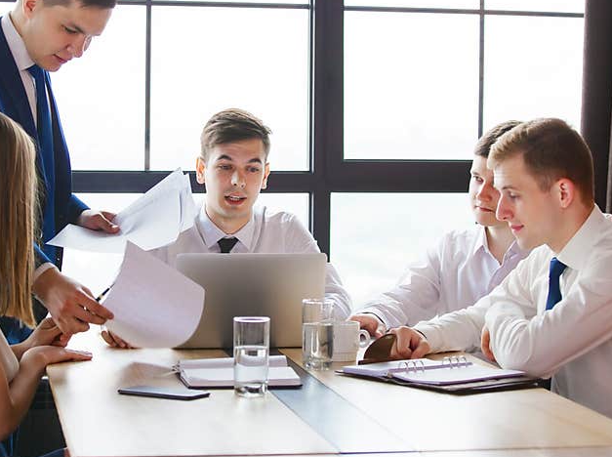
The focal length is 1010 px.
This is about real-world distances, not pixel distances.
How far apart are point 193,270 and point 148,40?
1.46 metres

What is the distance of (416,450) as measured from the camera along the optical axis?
145cm

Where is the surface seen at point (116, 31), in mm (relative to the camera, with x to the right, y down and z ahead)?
(-652, -677, 3445)

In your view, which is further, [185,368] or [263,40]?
[263,40]

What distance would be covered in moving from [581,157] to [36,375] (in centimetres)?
122

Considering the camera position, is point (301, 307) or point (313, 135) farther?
point (313, 135)

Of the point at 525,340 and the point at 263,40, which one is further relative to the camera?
the point at 263,40

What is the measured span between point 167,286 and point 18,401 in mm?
362

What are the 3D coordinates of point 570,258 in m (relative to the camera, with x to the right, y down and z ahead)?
(0.55, 0.06, 2.11)

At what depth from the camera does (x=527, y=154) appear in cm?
216

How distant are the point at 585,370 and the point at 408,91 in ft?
5.99

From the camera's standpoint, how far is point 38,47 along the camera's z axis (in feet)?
8.30

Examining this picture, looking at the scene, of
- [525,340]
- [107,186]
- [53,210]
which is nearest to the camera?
[525,340]

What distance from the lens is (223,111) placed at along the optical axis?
2.95m

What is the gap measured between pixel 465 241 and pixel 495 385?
1.16m

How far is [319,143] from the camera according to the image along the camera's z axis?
355 cm

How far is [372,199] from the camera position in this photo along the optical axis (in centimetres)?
365

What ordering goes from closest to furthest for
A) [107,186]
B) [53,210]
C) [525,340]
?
[525,340] → [53,210] → [107,186]

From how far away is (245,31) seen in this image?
3.56 metres

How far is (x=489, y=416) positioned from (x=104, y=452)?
0.64 meters

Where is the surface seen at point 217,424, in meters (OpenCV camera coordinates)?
(-0.14, 0.31, 1.58)

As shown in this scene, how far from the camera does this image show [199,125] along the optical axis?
3.52 meters

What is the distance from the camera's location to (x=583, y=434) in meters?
1.55
